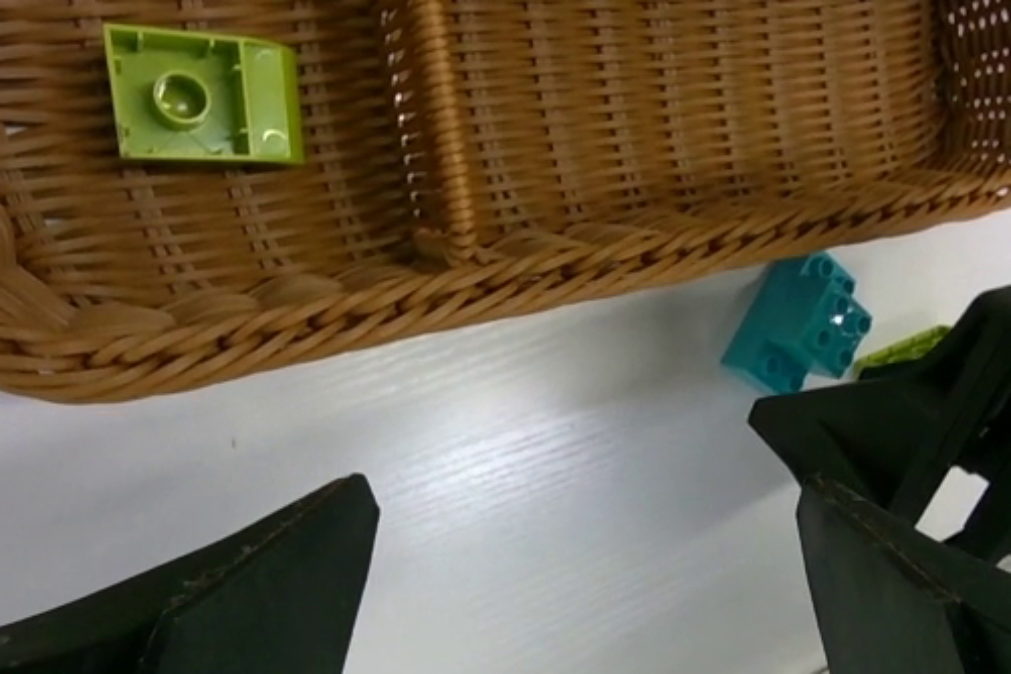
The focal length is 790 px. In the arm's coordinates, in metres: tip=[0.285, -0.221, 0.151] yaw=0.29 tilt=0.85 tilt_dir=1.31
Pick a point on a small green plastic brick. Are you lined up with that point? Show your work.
Small green plastic brick: pixel (196, 93)
Going straight down, the gripper lands at: (382, 389)
Error right in the image: about -0.052 m
Error up in the image: about 0.089 m
Image right, in the arm's axes = (cos(yaw), sin(yaw)) = (cos(0.29), sin(0.29)) = (0.958, 0.286)
Image up, in the arm's axes = (-sin(yaw), cos(yaw)) = (-0.286, 0.958)
Move = error right * image right + error up * image up = -0.052 * (0.958, 0.286) + 0.089 * (-0.286, 0.958) = (-0.075, 0.070) m
Goal = tip + move = (0.285, -0.221) + (-0.075, 0.070) = (0.210, -0.151) m
Length of the move = sqrt((-0.075)^2 + 0.070^2) = 0.103 m
Lined up (within 0.02 m)? 0.103 >= 0.02, so no
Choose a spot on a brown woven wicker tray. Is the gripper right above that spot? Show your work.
Brown woven wicker tray: pixel (564, 107)
Going straight down, the gripper lands at: (382, 389)
Error right in the image: about 0.067 m
Error up in the image: about 0.097 m
Image right, in the arm's axes = (cos(yaw), sin(yaw)) = (cos(0.29), sin(0.29)) = (0.958, 0.286)
Image up, in the arm's axes = (-sin(yaw), cos(yaw)) = (-0.286, 0.958)
Move = error right * image right + error up * image up = 0.067 * (0.958, 0.286) + 0.097 * (-0.286, 0.958) = (0.036, 0.112) m
Goal = tip + move = (0.285, -0.221) + (0.036, 0.112) = (0.321, -0.109) m
Length of the move = sqrt(0.036^2 + 0.112^2) = 0.118 m
Lined up (within 0.02 m)? 0.118 >= 0.02, so no
